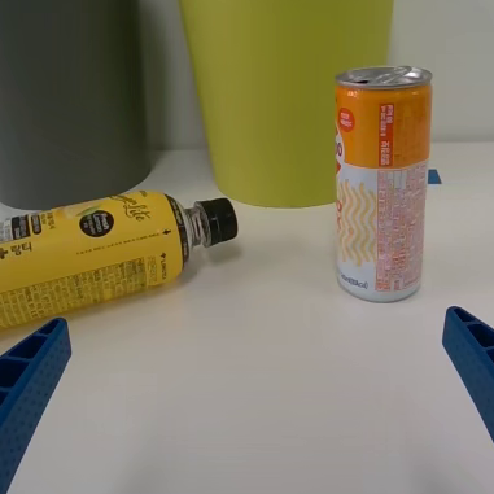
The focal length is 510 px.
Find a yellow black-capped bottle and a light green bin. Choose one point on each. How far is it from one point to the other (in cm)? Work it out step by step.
Yellow black-capped bottle: at (71, 263), depth: about 29.5 cm
Light green bin: at (288, 49), depth: about 39.3 cm
Difference in the image plane: about 19.9 cm
Depth difference = 39.3 - 29.5 = 9.8 cm
Distance = sqrt(difference in the image plane^2 + depth difference^2) = sqrt(19.9^2 + 9.8^2) = 22.2 cm
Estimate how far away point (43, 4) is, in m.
0.41
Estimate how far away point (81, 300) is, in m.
0.31
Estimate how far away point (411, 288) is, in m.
0.31
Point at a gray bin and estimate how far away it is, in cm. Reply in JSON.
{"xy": [49, 69], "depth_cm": 43.3}
